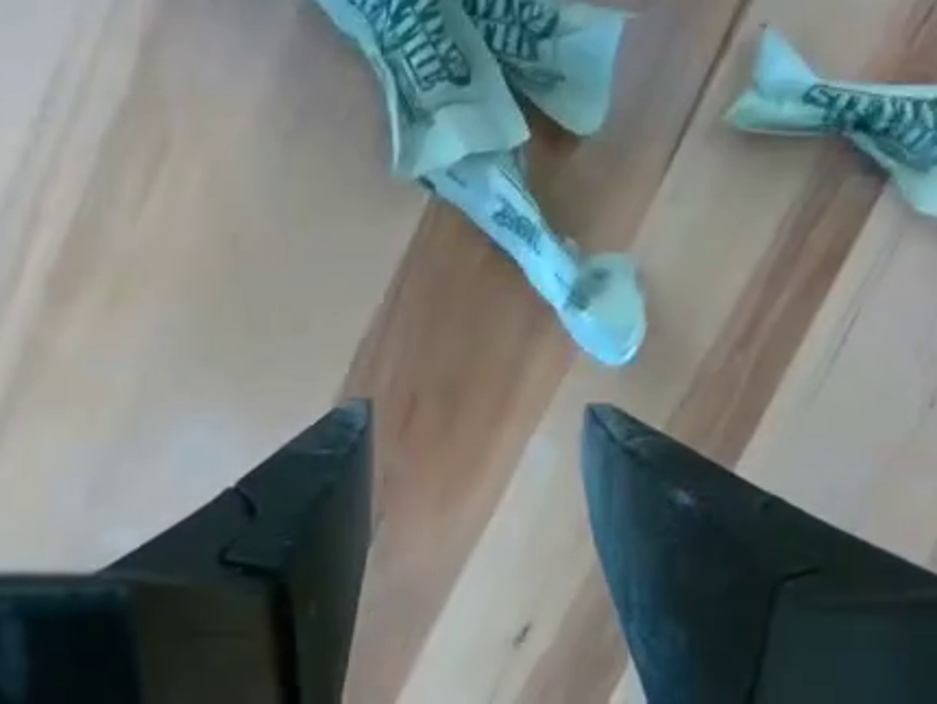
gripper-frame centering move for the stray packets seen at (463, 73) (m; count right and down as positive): -0.002, -0.053
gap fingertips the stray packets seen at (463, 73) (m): 0.074
